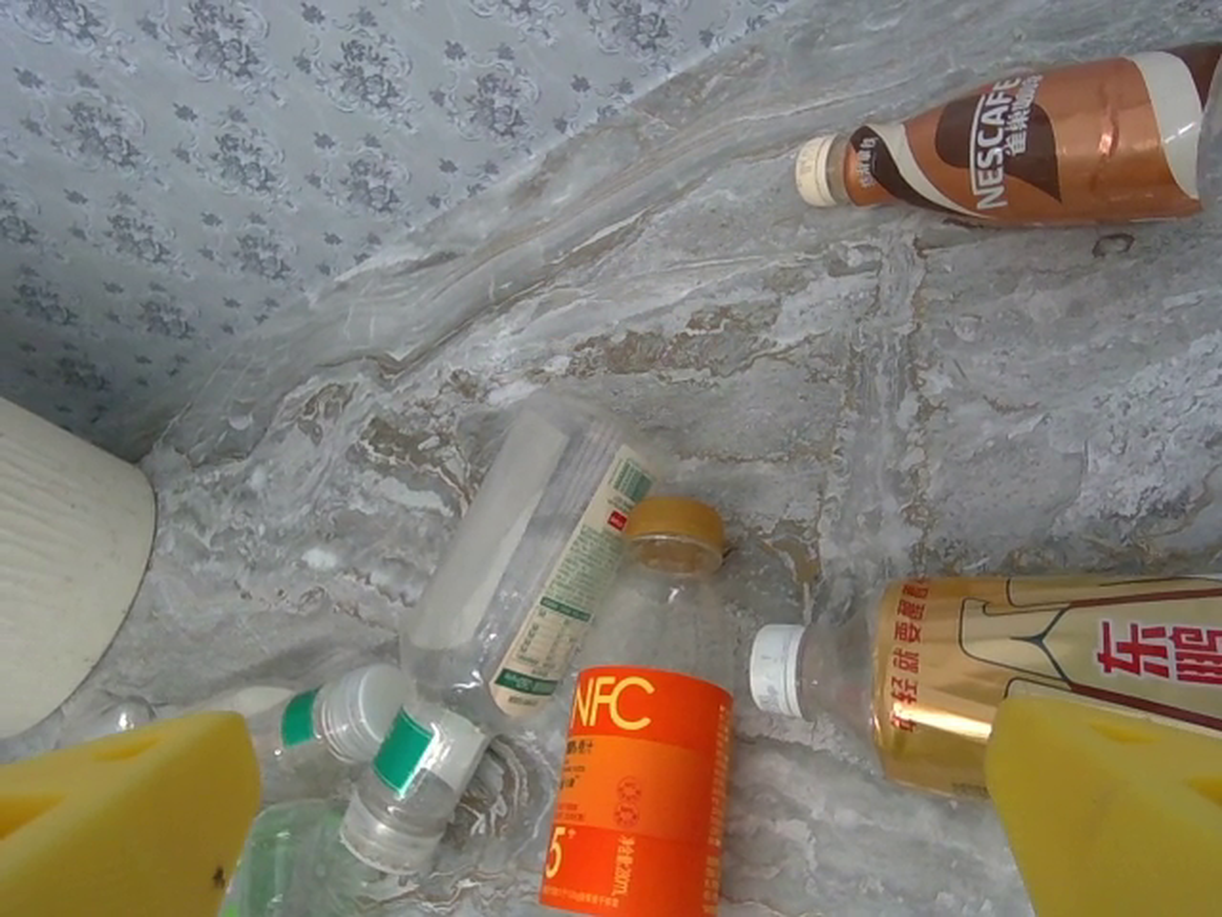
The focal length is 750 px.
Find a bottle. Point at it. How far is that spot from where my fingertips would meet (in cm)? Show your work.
Where the fingertips would meet: at (622, 741), depth: about 9.3 cm
Bottle: at (1093, 142), depth: about 26.2 cm
Ahead = object depth - fingertip depth = 26.2 - 9.3 = 16.9 cm
Right of the fingertips: about 16.9 cm
Down from the fingertips: about -14.8 cm
Total distance = sqrt(ahead^2 + right^2 + down^2) = sqrt(16.9^2 + 16.9^2 + (-14.8)^2) = 28.1 cm
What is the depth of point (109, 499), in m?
0.534
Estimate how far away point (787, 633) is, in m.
0.249
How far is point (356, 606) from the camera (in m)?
0.418
